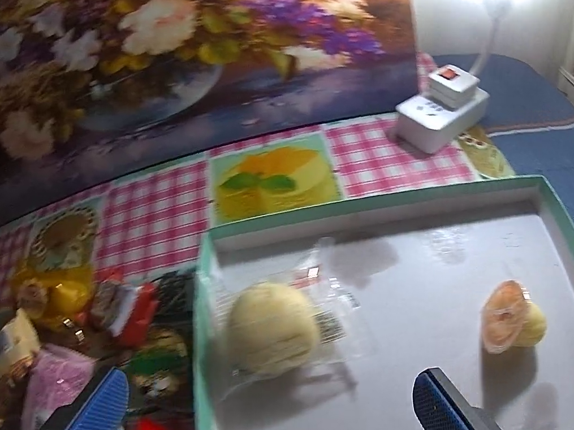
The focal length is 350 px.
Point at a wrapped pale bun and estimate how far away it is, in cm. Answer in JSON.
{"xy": [270, 335], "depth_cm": 20.0}
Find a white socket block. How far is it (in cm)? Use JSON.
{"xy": [443, 109], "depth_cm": 27.3}
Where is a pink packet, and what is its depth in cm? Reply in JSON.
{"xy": [58, 381], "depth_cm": 19.3}
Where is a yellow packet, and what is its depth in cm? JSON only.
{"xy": [58, 293], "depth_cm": 25.3}
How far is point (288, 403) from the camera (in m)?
0.211
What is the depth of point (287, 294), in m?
0.207
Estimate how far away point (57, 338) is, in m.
0.261
